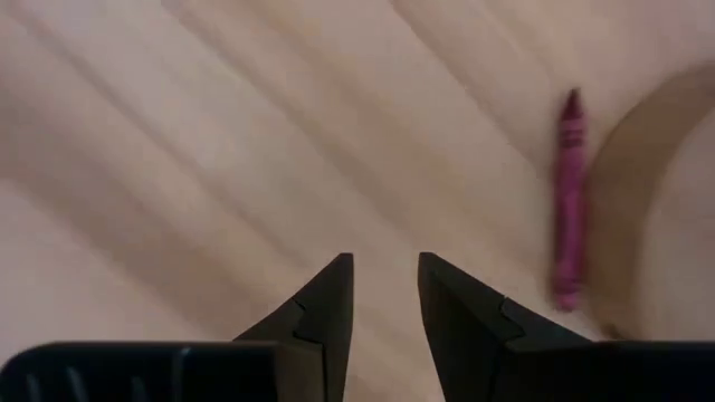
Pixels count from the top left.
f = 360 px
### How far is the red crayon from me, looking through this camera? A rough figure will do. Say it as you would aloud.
fifteen centimetres

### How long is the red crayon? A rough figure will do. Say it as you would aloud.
nine centimetres

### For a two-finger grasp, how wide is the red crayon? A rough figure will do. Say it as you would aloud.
one centimetre

